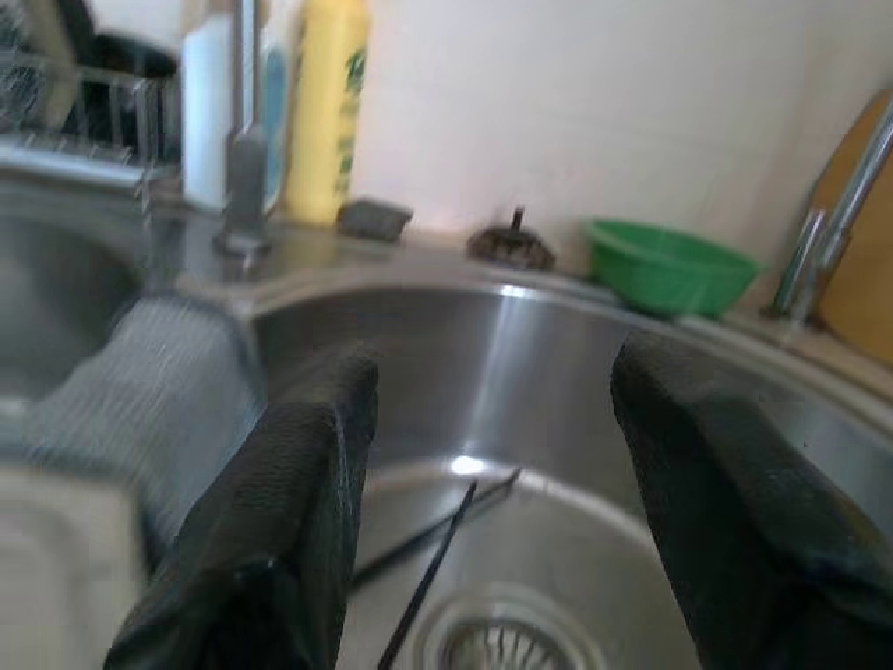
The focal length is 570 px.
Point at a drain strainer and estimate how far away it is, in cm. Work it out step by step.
Position in the image: (500, 627)
Edge pixels: (423, 626), (579, 626)
Size in pixels = 579 − 423 = 156 px
Actual size ≈ 10.8 cm
Distance = focal length × actual size / size in pixels = 570 × 10.8 / 156 = 39.5 cm
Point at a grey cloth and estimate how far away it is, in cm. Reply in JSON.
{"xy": [149, 415], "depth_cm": 20.1}
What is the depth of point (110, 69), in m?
0.38
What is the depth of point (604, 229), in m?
0.49
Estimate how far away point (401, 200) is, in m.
0.49
